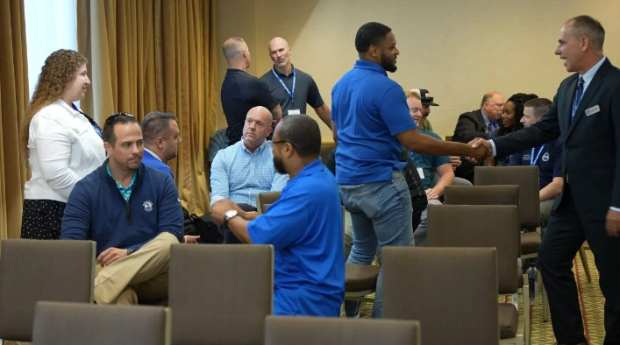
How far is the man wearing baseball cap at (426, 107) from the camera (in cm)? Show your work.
Edge pixels: (421, 88), (432, 131)
Physical size ≈ 35.5 cm
Apparent size = √((432 − 421)² + (131 − 88)²) = 44 px
Focal length ≈ 810 px
Depth = focal length × physical size ÷ apparent size = 810 × 35.5 ÷ 44 = 653.5 cm
